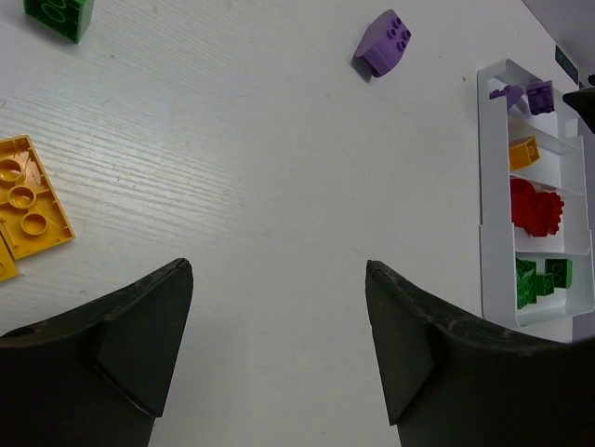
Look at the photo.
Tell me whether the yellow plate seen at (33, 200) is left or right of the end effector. left
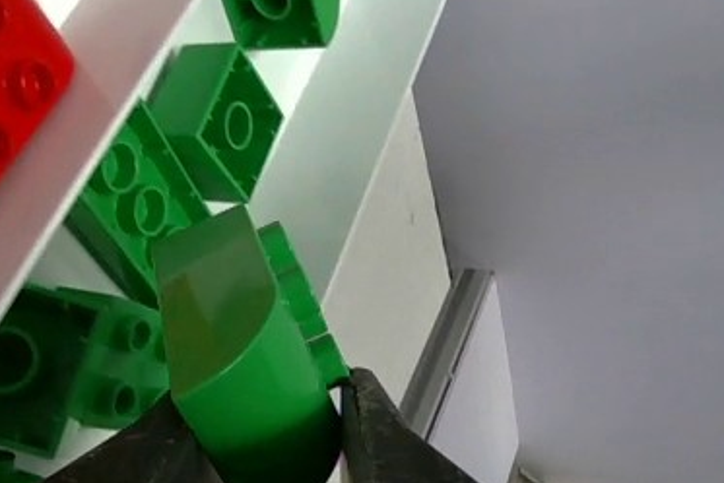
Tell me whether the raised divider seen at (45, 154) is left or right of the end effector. left
